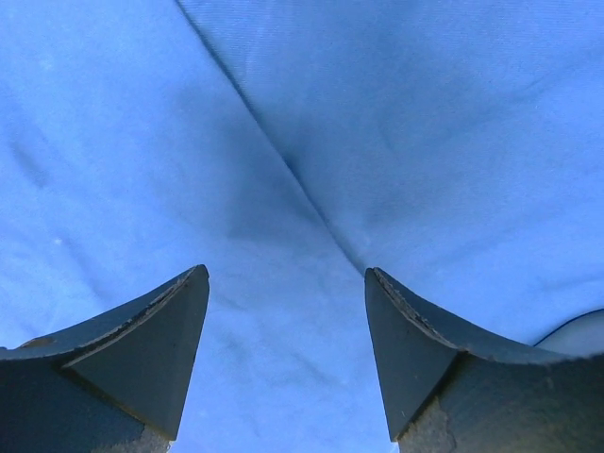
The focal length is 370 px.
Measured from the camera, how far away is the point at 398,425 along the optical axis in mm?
99

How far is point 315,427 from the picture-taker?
0.834 ft

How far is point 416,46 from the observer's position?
0.115 metres

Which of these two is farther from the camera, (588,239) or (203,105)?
(588,239)

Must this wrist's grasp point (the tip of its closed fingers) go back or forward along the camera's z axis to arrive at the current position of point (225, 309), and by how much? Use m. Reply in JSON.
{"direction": "forward", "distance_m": 0.043}

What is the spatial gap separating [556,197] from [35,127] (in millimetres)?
209

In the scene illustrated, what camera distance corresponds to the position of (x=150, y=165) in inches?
5.89

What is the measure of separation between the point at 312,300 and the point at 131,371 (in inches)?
4.33

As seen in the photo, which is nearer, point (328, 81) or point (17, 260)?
point (328, 81)

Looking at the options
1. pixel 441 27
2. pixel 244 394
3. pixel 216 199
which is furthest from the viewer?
pixel 244 394

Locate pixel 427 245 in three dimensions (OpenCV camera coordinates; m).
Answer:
(0.057, 0.007, 0.165)

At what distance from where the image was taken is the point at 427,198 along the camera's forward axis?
0.150 metres

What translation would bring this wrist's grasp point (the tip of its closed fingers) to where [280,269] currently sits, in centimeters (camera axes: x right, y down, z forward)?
(-0.4, 0.1, 2.5)

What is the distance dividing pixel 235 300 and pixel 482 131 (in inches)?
5.26

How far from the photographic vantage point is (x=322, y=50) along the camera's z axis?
0.392 feet

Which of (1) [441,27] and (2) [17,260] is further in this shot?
(2) [17,260]

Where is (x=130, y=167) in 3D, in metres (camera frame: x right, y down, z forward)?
(-0.069, -0.026, 0.151)

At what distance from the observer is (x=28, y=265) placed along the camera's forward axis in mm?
183

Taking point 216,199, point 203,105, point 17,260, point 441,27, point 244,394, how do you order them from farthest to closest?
point 244,394 → point 17,260 → point 216,199 → point 203,105 → point 441,27

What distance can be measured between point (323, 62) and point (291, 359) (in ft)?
0.516

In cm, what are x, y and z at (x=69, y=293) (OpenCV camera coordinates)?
(-12.1, 3.3, 19.2)

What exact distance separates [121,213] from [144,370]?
0.095 m

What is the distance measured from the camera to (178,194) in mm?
156

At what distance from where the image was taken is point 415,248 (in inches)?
6.53

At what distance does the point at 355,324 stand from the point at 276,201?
0.081 meters

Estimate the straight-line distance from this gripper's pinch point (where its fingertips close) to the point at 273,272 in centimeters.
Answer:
2.8

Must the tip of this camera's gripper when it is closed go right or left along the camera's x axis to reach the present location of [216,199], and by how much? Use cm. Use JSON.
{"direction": "left", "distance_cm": 3.0}
